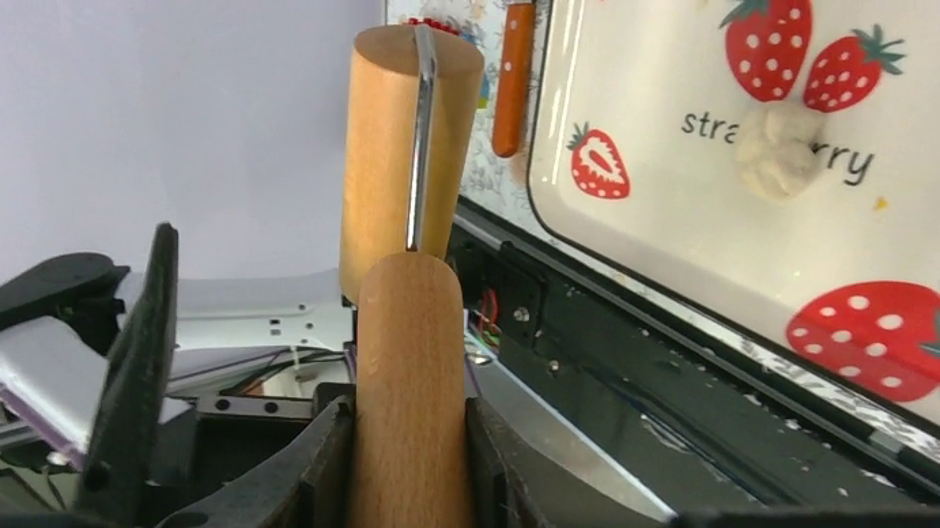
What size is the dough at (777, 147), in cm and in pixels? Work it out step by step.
Real span ≈ 4.7 cm
Edges: (771, 199), (784, 102)
Span in pixels = √((784 - 771)² + (199 - 102)²) = 98 px
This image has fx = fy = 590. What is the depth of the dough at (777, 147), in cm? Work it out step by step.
Distance = focal length · real span / span in pixels = 590 · 4.7 / 98 = 28.3 cm
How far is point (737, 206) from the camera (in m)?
0.342
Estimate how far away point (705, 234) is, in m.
0.365
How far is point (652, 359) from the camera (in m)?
0.430
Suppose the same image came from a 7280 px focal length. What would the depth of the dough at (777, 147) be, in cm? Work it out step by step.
Distance = focal length · real span / span in pixels = 7280 · 4.7 / 98 = 349.1 cm
